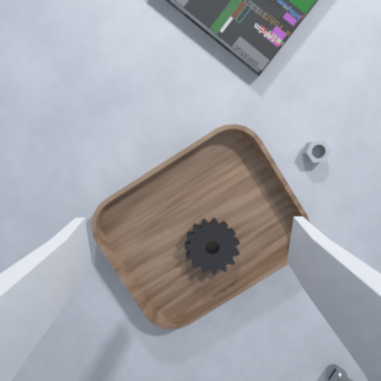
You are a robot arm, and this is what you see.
What's the move from fingertips to the gear seen at (214, 255), per gripper axis? Answer in a sentence.
The move that takes the tool tip to the gear seen at (214, 255), in its own frame, is 2.3 centimeters right, 7.4 centimeters down and 9.6 centimeters forward.
Is the tray seen at (182, 201) positioned less than 5.2 centimeters from the arm's fingertips? Write 1 for yes and 0 for no.
0
